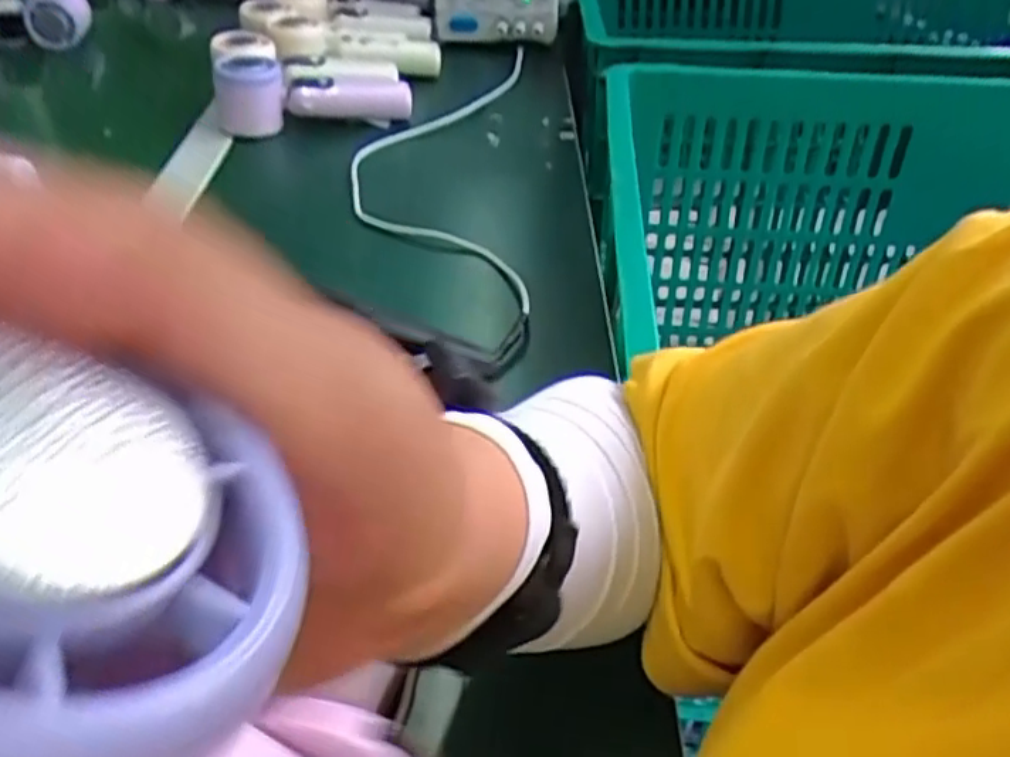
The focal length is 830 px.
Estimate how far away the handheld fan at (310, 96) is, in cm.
76.7
